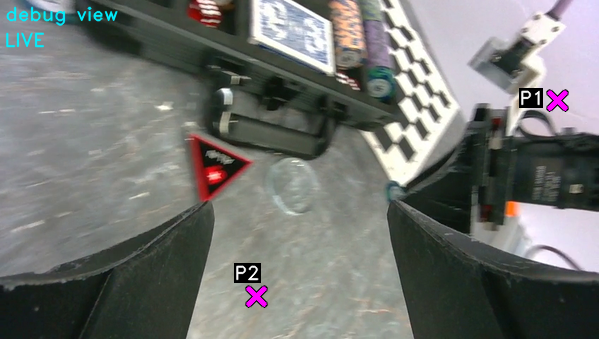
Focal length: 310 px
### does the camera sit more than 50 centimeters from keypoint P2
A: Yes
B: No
B

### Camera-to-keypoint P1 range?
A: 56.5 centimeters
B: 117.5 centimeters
A

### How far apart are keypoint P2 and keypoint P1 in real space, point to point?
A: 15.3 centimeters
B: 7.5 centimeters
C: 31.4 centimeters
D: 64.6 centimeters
D

